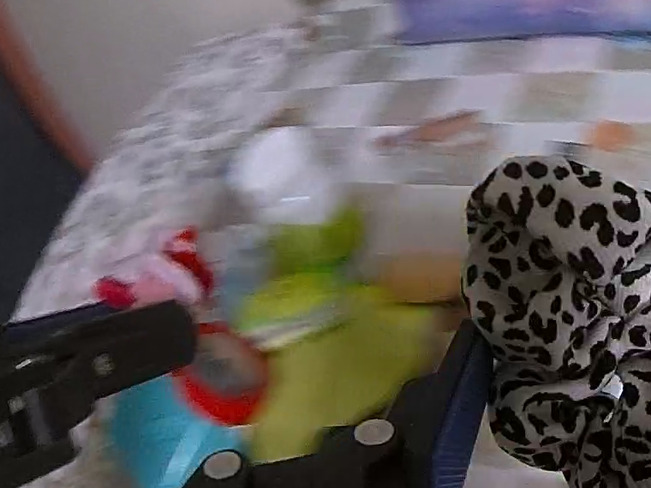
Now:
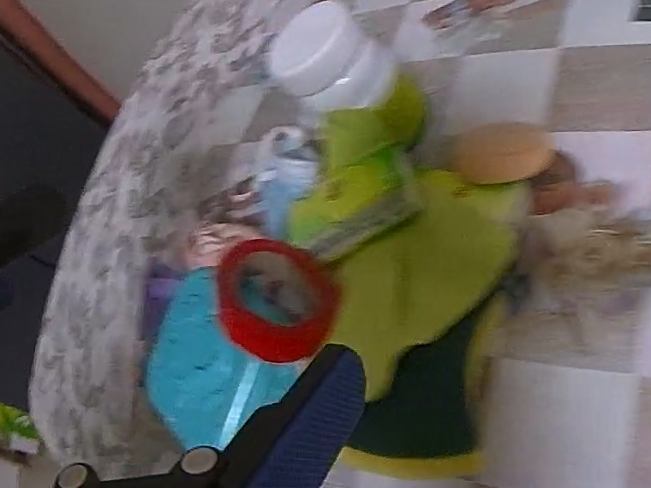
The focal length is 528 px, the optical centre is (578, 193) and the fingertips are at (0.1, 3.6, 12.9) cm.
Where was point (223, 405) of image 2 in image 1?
[169, 452]
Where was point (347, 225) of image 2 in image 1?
[288, 322]
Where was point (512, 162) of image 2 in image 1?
[432, 284]
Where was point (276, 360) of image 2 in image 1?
[218, 422]
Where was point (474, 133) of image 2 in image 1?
[403, 256]
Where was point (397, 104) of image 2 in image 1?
[340, 223]
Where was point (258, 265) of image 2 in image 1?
[212, 343]
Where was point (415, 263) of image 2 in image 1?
[341, 360]
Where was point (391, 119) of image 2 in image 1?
[333, 236]
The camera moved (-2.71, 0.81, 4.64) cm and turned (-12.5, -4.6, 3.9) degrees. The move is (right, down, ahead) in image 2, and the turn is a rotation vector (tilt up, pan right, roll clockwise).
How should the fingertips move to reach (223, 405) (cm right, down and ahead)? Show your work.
Same point in image 1: (169, 452)
Lens distortion: too large to triangulate
Depth: about 16.4 cm
Right of the camera: about -14.2 cm
Down from the camera: about 8.5 cm
Offset = (right, down, depth) - fingertips = (-14.2, 8.5, 16.4) - (0.1, 3.6, 12.9) = (-14.3, 4.9, 3.5) cm
Between the fingers? no
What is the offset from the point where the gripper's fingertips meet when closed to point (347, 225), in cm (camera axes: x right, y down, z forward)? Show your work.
Same point in image 1: (288, 322)
Lens distortion: too large to triangulate
Depth: about 21.6 cm
Right of the camera: about -10.1 cm
Down from the camera: about 1.4 cm
Offset = (right, down, depth) - fingertips = (-10.1, 1.4, 21.6) - (0.1, 3.6, 12.9) = (-10.2, -2.2, 8.7) cm
Between the fingers? no
